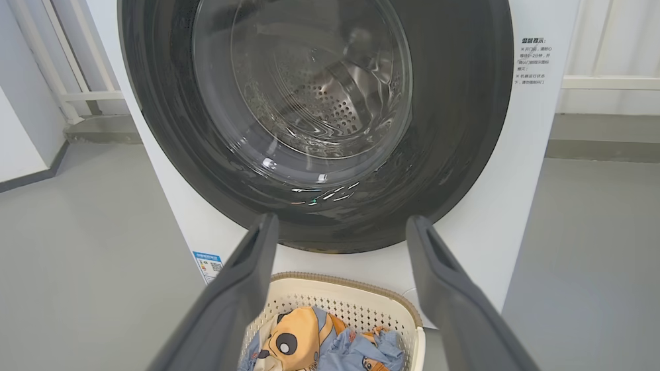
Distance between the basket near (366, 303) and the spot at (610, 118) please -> 118 centimeters
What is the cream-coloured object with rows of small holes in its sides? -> It is a laundry basket.
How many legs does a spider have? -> A spider has eight legs.
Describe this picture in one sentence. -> A two-fingered gripper is in front of a white front-loading washing machine, with a basket of colourful fabric on the grey floor below it.
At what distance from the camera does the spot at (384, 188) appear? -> 42 centimeters
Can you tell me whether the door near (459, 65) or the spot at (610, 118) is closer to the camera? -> the door near (459, 65)
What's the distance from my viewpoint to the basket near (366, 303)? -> 54 centimeters
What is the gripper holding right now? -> Nothing, it's open and empty.
